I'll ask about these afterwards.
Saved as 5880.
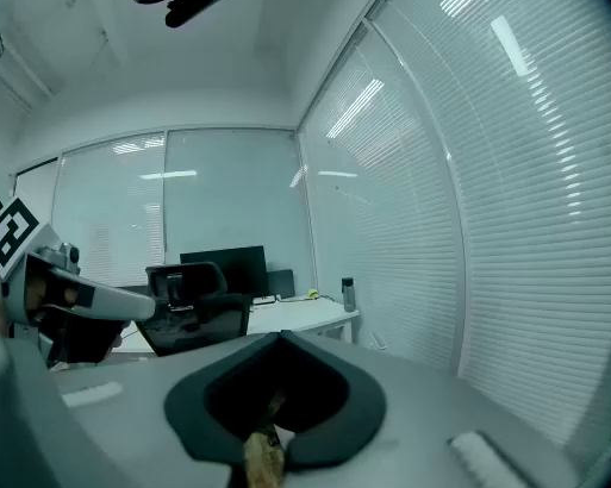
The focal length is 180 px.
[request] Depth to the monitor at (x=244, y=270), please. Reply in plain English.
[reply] It's 124.1 cm away.
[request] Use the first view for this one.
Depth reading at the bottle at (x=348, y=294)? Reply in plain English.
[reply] I'd say 103.8 cm.
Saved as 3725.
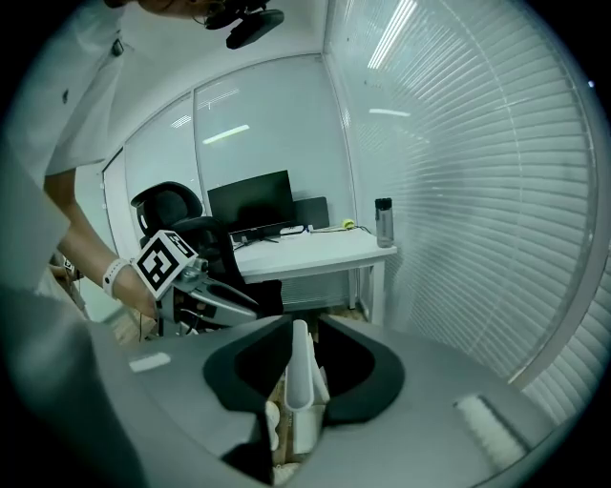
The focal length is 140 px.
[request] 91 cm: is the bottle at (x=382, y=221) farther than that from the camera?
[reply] Nope
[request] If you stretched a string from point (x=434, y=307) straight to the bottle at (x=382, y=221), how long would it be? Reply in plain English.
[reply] My estimate is 38.9 cm.
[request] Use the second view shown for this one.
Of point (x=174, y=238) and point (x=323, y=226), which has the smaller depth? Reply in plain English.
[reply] Point (x=174, y=238) is nearer.
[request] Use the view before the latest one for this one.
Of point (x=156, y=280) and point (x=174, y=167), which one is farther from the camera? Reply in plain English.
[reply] The more distant is point (x=174, y=167).
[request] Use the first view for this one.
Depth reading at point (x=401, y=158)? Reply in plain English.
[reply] Point (x=401, y=158) sits about 70.2 cm away.
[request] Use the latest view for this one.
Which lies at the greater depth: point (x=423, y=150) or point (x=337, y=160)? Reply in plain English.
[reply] Point (x=337, y=160).
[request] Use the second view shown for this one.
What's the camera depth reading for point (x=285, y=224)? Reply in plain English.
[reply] The camera is 103.9 cm from point (x=285, y=224).
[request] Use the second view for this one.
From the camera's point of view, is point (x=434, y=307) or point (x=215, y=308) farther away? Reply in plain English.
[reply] Point (x=434, y=307), it's more distant.
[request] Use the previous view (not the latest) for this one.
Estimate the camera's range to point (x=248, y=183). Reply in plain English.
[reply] Close to 141.7 cm.
